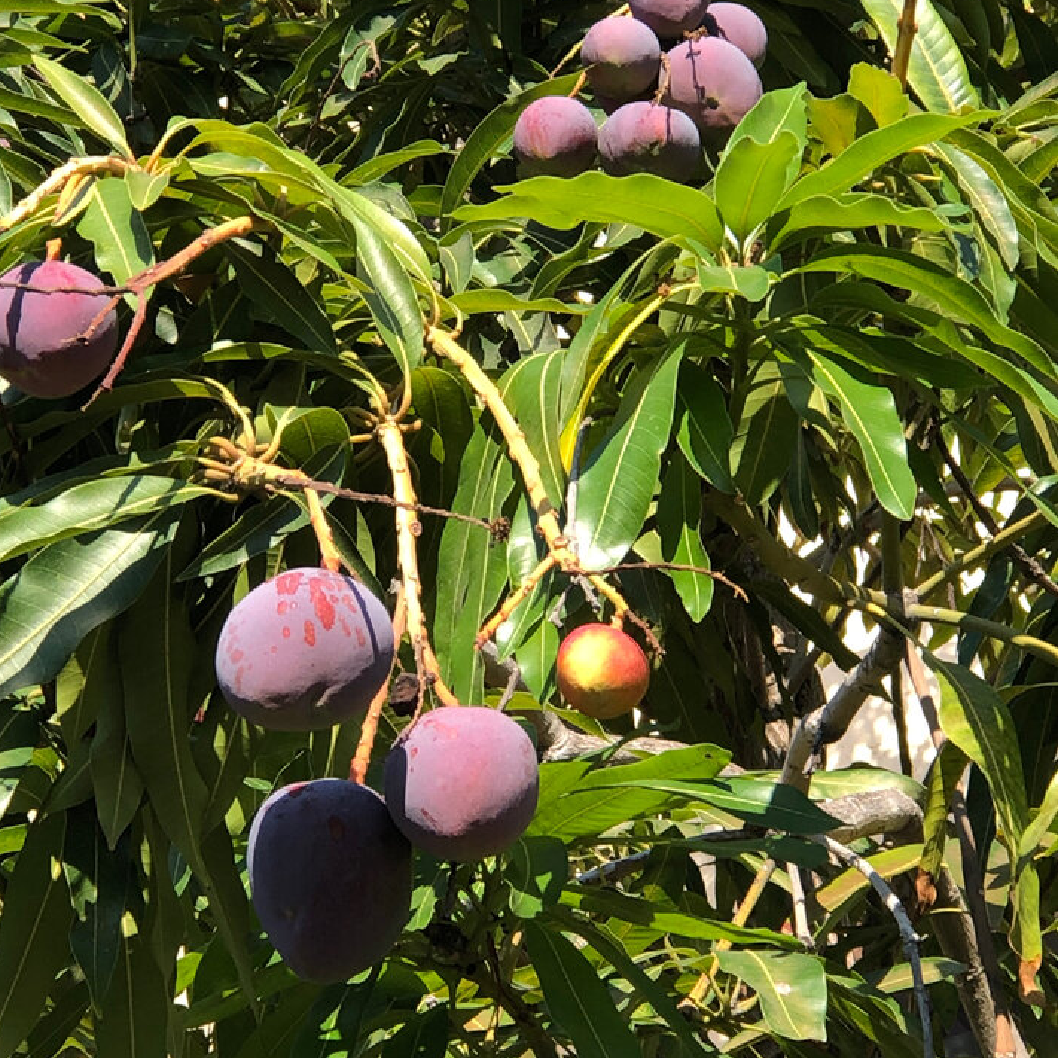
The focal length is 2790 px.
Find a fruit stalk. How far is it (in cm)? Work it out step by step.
Location: (408, 557)
Edge pixels: (390, 417), (444, 703)
Size in pixels = √((444 − 390)² + (703 − 417)²) = 291 px
Real size ≈ 14.7 cm
Depth = focal length × real size / size in pixels = 2790 × 14.7 / 291 = 140.9 cm
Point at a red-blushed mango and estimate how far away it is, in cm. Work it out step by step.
Location: (329, 878)
Edge pixels: (316, 780), (342, 978)
Size in pixels = √((342 − 316)² + (978 − 780)²) = 200 px
Real size ≈ 10.2 cm
Depth = focal length × real size / size in pixels = 2790 × 10.2 / 200 = 142.3 cm
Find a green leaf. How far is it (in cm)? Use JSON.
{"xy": [42, 526], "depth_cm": 157.6}
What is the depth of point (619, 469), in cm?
169.7
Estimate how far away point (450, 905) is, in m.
1.91
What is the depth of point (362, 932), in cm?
142.8
